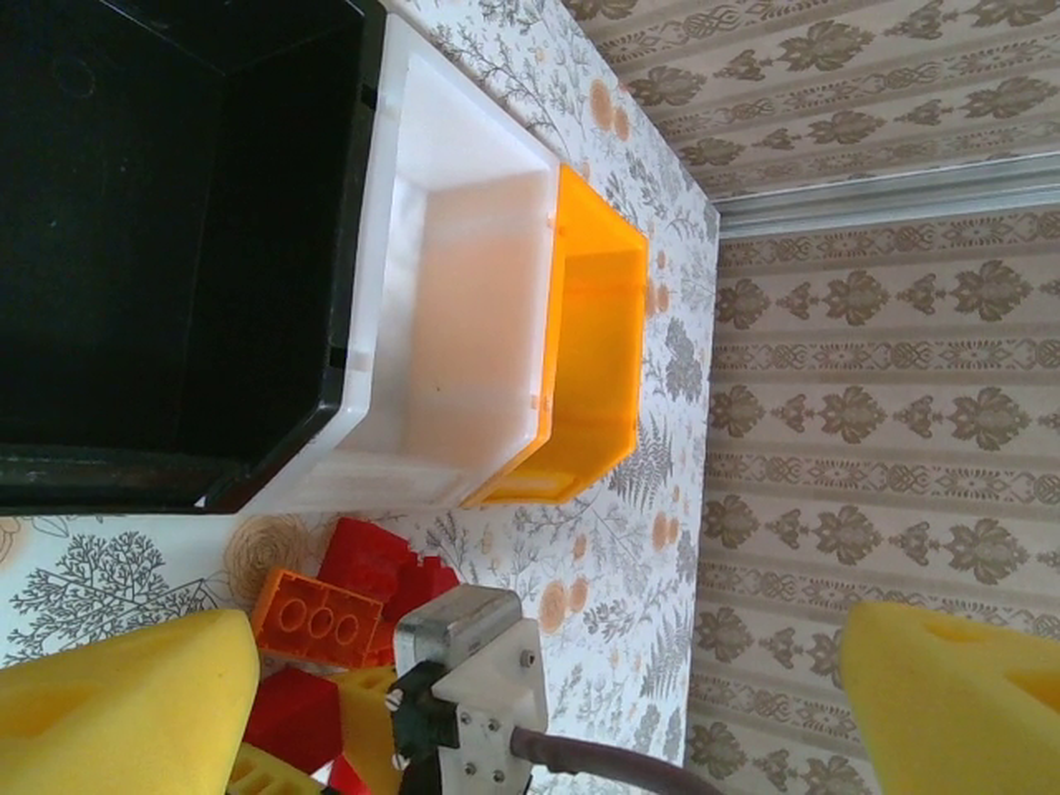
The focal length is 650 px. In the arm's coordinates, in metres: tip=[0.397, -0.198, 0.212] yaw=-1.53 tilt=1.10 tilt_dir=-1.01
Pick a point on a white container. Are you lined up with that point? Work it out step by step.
White container: at (439, 409)
Going straight down, the gripper lands: left of the image
Error right in the image: about 0.171 m
Error up in the image: about 0.031 m
Image right, in the arm's axes = (cos(yaw), sin(yaw)) = (cos(-1.53), sin(-1.53)) = (0.041, -0.999)
Image up, in the arm's axes = (-sin(yaw), cos(yaw)) = (0.999, 0.041)
Move = error right * image right + error up * image up = 0.171 * (0.041, -0.999) + 0.031 * (0.999, 0.041) = (0.038, -0.170) m
New position = tip + move = (0.397, -0.198) + (0.038, -0.170) = (0.435, -0.368) m
Distance to move = sqrt(0.038^2 + (-0.170)^2) = 0.174 m
Lined up (within 0.02 m)? 0.174 >= 0.02, so no
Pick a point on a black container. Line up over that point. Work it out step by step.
Black container: at (186, 139)
Going straight down, the gripper lands: left of the image
Error right in the image: about 0.056 m
Error up in the image: about 0.134 m
Image right, in the arm's axes = (cos(yaw), sin(yaw)) = (cos(-1.53), sin(-1.53)) = (0.041, -0.999)
Image up, in the arm's axes = (-sin(yaw), cos(yaw)) = (0.999, 0.041)
Move = error right * image right + error up * image up = 0.056 * (0.041, -0.999) + 0.134 * (0.999, 0.041) = (0.136, -0.050) m
New position = tip + move = (0.397, -0.198) + (0.136, -0.050) = (0.533, -0.248) m
Distance to move = sqrt(0.136^2 + (-0.050)^2) = 0.145 m
Lined up before moving (within 0.02 m)? 0.145 >= 0.02, so no
